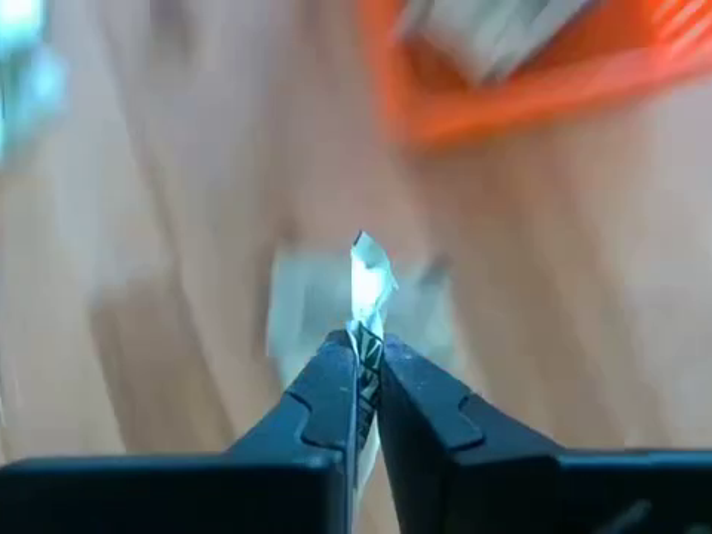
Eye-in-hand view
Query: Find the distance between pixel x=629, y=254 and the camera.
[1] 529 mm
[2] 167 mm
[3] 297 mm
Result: 2
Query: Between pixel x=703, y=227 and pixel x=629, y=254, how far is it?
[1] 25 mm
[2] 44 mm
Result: 1
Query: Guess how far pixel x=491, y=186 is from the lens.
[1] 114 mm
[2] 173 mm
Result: 2
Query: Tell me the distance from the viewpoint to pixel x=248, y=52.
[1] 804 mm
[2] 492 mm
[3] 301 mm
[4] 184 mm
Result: 4
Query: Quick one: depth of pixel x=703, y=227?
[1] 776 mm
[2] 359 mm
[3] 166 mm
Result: 3
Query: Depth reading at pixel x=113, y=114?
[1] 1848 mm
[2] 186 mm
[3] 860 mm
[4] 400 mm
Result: 2
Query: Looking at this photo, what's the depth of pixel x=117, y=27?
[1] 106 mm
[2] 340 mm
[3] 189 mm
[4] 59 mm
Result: 3
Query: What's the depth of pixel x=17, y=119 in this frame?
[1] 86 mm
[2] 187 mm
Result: 2
